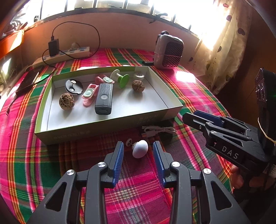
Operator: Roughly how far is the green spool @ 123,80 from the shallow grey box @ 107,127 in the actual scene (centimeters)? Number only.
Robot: 11.6
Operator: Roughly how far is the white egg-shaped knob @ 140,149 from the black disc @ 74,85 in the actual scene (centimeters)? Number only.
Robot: 17.7
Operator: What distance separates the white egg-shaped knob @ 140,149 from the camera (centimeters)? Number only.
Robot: 13.0
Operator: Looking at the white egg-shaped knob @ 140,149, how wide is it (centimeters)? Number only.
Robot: 2.1
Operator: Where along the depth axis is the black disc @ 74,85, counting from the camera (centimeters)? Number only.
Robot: 18.1
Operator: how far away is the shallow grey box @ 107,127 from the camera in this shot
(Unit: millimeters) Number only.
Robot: 140
